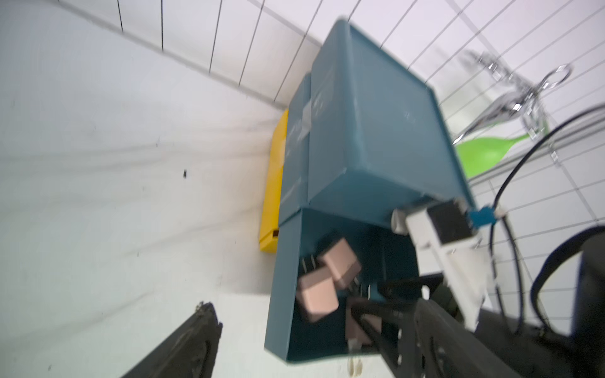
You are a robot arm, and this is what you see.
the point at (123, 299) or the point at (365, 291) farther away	The point at (365, 291).
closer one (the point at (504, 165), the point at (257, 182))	The point at (257, 182).
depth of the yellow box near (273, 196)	29.3 cm.
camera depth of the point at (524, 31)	37.5 cm.
